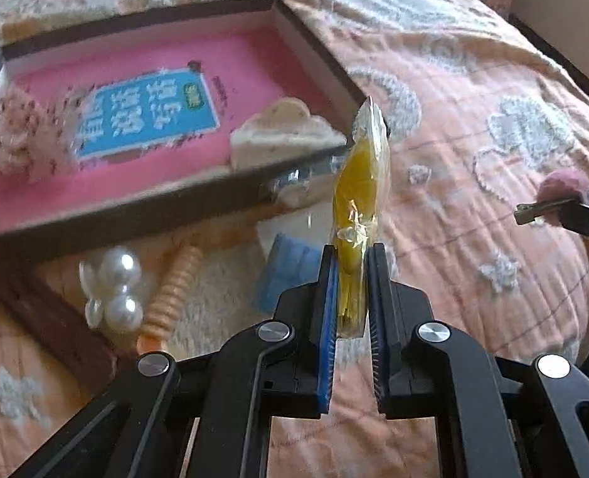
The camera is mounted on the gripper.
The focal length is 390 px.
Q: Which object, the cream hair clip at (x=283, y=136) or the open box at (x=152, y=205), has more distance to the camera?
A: cream hair clip
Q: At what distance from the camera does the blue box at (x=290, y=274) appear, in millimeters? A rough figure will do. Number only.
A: 201
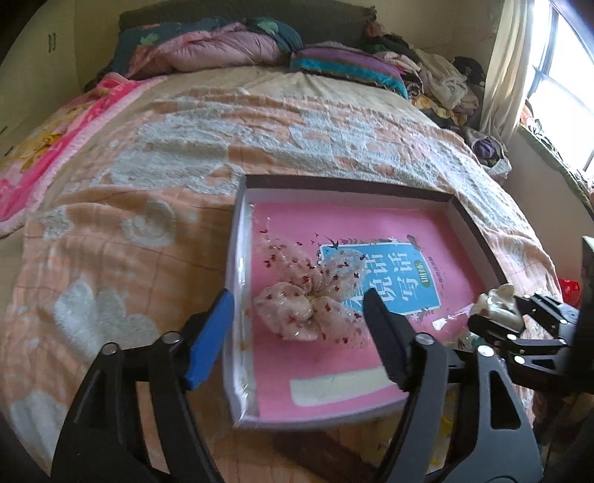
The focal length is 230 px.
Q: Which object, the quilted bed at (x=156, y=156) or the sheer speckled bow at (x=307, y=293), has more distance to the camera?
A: quilted bed
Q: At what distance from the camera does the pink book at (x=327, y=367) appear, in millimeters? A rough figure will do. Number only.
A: 151
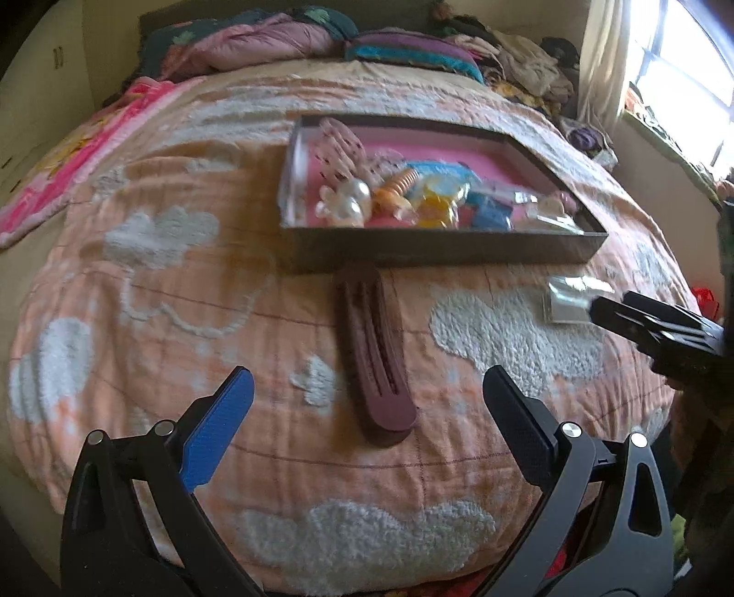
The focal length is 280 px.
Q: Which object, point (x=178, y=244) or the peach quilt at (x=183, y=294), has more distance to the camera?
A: point (x=178, y=244)
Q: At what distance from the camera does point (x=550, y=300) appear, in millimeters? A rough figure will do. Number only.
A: 192
